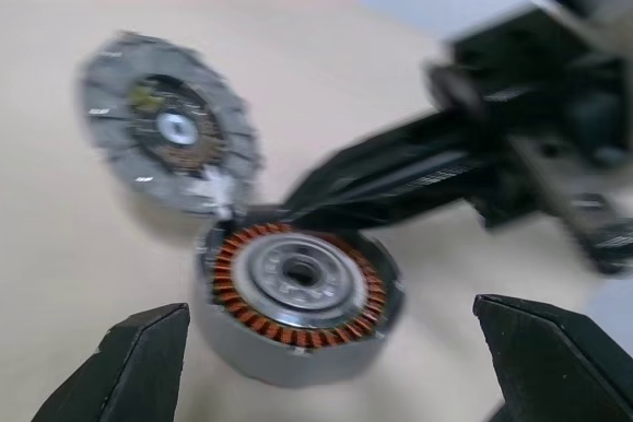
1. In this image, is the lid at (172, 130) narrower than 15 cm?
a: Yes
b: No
a
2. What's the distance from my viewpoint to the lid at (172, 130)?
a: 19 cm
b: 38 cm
a
